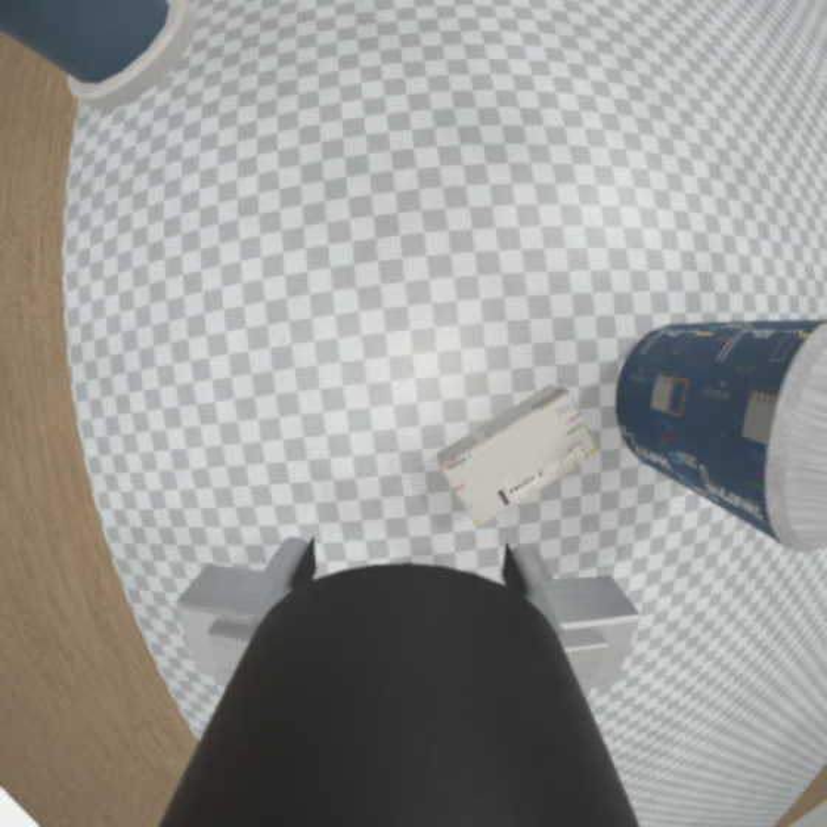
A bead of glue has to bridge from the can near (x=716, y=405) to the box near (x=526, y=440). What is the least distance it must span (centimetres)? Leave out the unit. 2.0
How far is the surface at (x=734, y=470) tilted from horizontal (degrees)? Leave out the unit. 90
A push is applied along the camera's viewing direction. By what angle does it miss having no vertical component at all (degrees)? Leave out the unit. 81
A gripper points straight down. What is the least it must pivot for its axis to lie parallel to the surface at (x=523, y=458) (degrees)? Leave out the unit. 90
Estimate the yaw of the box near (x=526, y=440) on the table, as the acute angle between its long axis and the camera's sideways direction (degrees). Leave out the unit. 32
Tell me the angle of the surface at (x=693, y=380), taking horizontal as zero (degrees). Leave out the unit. 90
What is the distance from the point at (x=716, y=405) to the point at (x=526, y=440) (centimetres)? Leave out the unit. 7.7
